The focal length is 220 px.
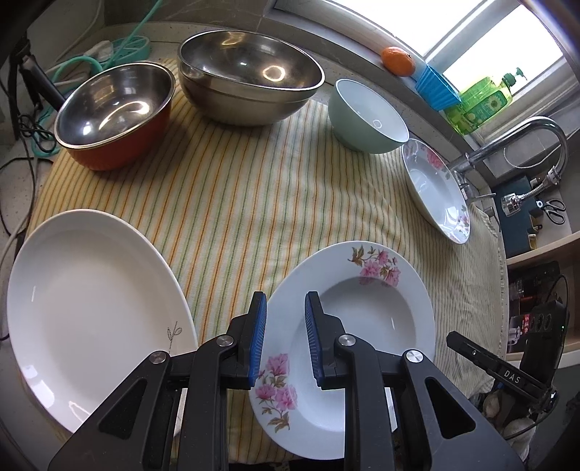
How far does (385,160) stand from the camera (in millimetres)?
277

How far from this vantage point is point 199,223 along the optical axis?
0.167 meters

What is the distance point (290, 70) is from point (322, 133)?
8.7cm

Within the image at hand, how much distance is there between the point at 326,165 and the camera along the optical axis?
9.01 inches

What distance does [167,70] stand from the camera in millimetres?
130

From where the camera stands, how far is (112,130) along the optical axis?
148mm

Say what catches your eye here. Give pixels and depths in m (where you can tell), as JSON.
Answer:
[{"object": "striped cloth", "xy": [254, 203], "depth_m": 0.186}, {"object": "tap", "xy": [505, 139]}, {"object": "orange fruit", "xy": [398, 61]}, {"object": "green soap bottle", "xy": [479, 105]}, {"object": "green bowl", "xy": [366, 120]}, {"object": "white plate", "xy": [91, 308]}]

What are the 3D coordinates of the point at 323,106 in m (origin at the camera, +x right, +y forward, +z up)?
(0.052, 0.266, 0.186)

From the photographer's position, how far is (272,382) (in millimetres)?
130

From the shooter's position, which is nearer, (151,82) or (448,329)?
(151,82)

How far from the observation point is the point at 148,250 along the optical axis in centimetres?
12.1

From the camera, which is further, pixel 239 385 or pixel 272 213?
pixel 272 213

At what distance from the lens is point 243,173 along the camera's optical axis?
0.623 feet

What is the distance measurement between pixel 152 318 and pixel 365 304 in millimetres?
178

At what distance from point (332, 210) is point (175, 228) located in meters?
0.142

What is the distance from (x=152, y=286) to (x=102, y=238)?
0.053 meters

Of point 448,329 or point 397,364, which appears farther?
point 448,329

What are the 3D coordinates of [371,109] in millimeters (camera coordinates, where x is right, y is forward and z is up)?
(115, 247, 176)
